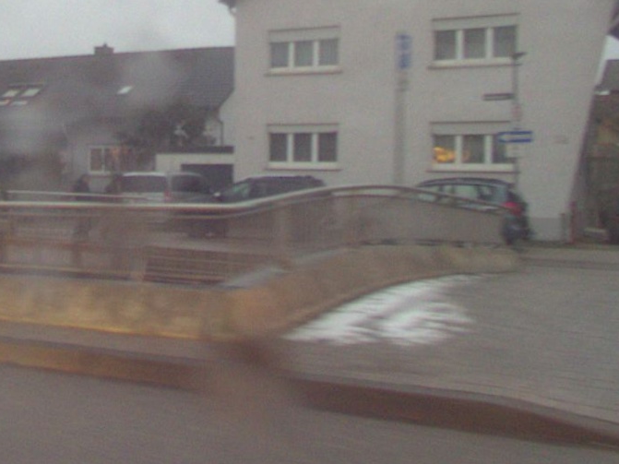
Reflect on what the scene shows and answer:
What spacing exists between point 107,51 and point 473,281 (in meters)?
42.2

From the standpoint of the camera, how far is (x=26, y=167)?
42.2 m

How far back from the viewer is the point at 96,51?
49.4m

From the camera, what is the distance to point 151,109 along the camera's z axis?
36498mm

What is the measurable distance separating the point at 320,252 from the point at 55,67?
138 ft

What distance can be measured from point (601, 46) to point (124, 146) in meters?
19.1

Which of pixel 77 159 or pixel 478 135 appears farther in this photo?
pixel 77 159

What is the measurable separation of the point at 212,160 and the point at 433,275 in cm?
2336

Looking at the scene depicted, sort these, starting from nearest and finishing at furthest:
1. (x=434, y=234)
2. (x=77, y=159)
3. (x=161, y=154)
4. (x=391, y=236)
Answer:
(x=391, y=236) → (x=434, y=234) → (x=161, y=154) → (x=77, y=159)

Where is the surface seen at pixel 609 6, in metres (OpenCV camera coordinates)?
(7.26, -5.52, 24.98)

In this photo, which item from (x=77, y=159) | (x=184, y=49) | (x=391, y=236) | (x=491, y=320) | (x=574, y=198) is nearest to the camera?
(x=491, y=320)

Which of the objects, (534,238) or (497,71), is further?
(497,71)

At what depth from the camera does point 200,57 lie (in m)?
45.0

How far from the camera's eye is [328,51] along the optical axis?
27.6m

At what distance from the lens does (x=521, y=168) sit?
23814mm

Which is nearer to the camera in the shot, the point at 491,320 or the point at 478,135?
the point at 491,320

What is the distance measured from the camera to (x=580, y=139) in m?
25.4

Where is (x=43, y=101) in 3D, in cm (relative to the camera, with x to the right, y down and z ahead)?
(-1304, -621, 4392)

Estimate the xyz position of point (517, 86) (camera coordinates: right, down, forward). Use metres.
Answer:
(5.23, -3.75, 25.79)

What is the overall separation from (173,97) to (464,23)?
14596mm

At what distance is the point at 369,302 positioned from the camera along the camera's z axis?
335 inches

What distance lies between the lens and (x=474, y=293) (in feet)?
30.5

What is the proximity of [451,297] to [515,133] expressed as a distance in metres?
15.7
